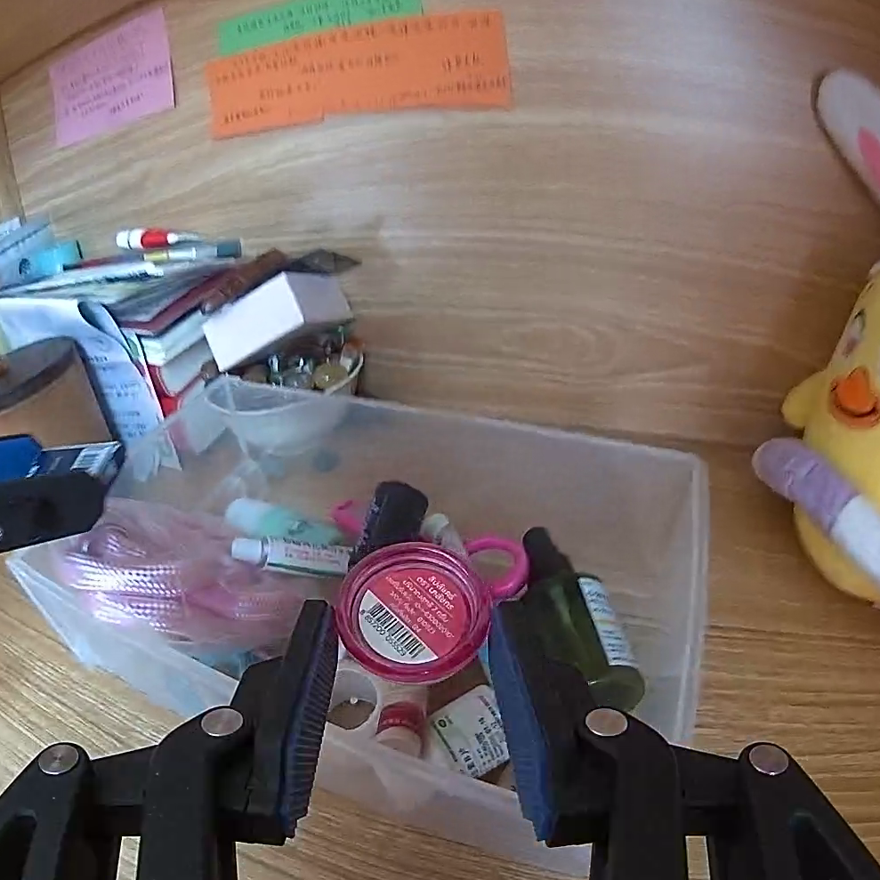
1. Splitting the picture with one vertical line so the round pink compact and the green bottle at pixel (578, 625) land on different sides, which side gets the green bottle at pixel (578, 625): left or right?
right
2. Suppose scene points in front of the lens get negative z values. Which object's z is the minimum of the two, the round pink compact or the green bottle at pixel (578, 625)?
the green bottle
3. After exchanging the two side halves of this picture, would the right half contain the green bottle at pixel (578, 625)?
no
